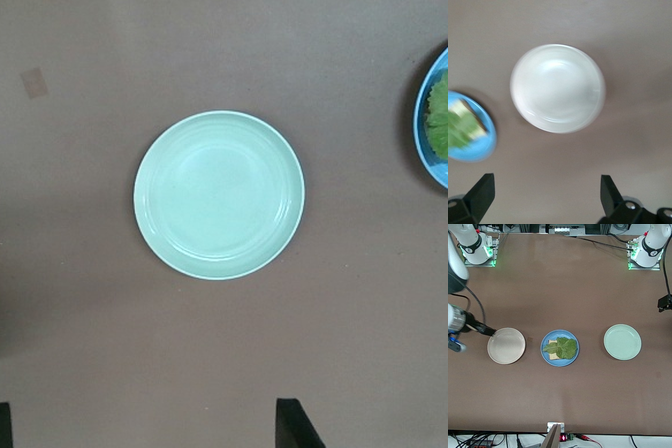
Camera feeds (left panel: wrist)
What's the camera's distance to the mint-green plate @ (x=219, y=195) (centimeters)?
53 cm
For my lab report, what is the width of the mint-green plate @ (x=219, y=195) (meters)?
0.20 m
